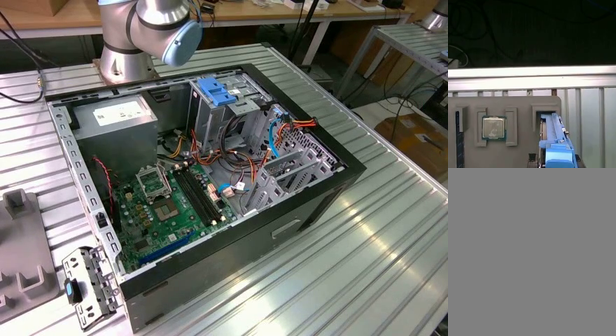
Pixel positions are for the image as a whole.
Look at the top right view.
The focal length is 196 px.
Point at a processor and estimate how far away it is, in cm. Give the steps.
Location: (494, 128)
Edge pixels: (482, 127), (506, 127)
Size in pixels = 506 − 482 = 24 px
True size ≈ 3.6 cm
Distance from the camera = focal length × true size ÷ size in pixels = 196 × 3.6 ÷ 24 = 29.4 cm
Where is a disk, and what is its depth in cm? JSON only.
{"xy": [554, 134], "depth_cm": 17.5}
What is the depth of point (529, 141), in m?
0.313
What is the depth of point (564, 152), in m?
0.127
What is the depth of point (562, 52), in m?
1.162
